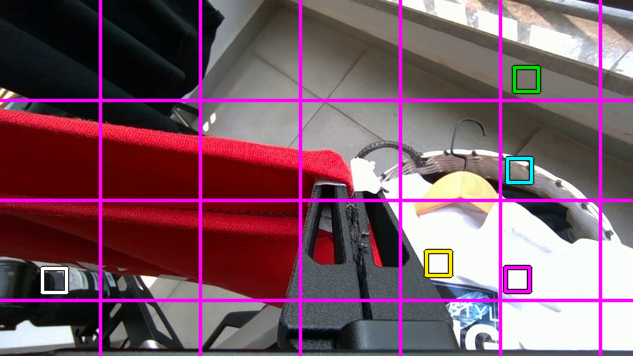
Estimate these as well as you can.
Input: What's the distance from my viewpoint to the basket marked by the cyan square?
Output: around 46.2 cm
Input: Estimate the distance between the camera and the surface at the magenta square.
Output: around 39.1 cm
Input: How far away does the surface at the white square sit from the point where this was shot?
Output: around 48.1 cm
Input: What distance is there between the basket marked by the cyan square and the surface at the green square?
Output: around 31.4 cm
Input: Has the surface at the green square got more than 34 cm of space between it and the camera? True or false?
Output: true
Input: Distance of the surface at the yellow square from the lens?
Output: around 44.7 cm
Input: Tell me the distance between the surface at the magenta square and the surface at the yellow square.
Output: around 9.5 cm
